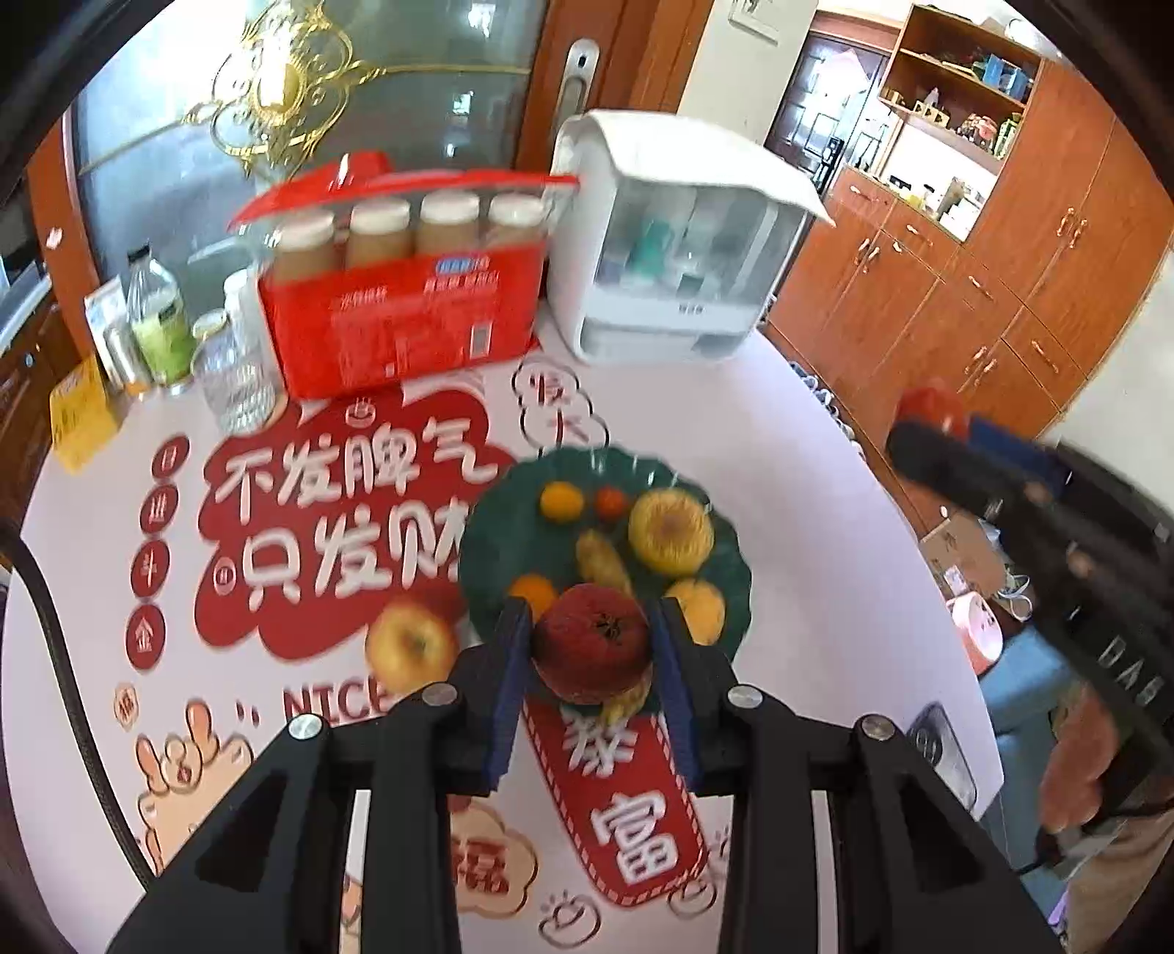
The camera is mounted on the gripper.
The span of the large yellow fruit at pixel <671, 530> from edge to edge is 7.3 centimeters.
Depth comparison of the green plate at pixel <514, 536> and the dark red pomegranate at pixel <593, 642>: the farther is the green plate.
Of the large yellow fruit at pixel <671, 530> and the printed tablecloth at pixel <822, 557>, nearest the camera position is the large yellow fruit.
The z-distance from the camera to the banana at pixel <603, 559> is 33.5 centimeters.
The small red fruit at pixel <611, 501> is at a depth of 38.7 centimeters.
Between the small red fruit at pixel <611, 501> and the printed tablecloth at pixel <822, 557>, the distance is 24.8 centimeters.
